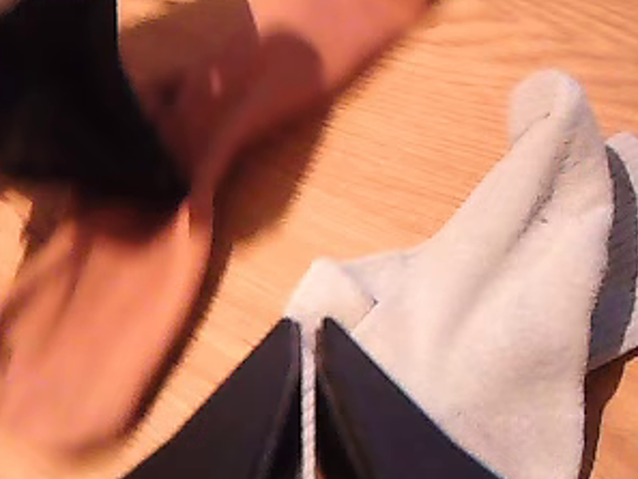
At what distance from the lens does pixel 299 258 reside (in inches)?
13.79

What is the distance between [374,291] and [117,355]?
8.8cm

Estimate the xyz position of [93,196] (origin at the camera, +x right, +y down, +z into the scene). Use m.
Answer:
(-0.085, -0.016, 0.362)

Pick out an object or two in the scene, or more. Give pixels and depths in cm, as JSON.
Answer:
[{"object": "white ribbed sock", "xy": [503, 293], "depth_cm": 30.5}]

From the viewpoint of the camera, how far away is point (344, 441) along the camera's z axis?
0.326 ft

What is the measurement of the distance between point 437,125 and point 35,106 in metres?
0.152

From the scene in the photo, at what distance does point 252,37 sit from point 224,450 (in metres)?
0.334

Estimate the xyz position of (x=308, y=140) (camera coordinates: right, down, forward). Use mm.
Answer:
(-4, -39, 378)

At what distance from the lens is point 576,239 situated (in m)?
0.296

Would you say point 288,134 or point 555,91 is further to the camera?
point 288,134

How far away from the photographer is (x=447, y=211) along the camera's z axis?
0.353m

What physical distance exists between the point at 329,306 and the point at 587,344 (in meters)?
0.077

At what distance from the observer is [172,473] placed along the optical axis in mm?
91

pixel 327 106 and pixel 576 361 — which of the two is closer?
pixel 576 361

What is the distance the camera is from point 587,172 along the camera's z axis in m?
0.300

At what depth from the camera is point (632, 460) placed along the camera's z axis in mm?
301

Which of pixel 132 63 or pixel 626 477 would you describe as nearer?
pixel 626 477

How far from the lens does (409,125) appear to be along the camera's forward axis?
14.79 inches
